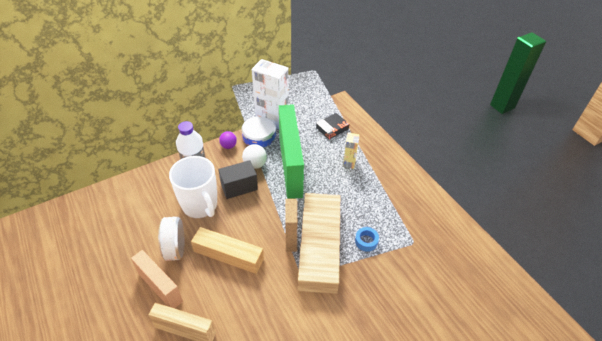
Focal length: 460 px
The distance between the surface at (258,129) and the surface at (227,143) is 8.5 centimeters.
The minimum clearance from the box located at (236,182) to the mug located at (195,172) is 1.5 centimeters.
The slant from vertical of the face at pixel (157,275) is 90 deg.
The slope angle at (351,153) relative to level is 90 deg.
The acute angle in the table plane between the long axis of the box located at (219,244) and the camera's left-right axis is 21 deg.
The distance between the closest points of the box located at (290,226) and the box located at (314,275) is 0.8 centimeters.
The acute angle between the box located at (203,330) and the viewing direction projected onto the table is 74 deg.
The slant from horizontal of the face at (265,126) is 0 deg.
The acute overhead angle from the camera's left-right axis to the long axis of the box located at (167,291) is 43 deg.
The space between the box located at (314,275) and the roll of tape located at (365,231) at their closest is 3.5 centimeters.
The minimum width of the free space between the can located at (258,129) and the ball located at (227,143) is 1.7 centimeters.
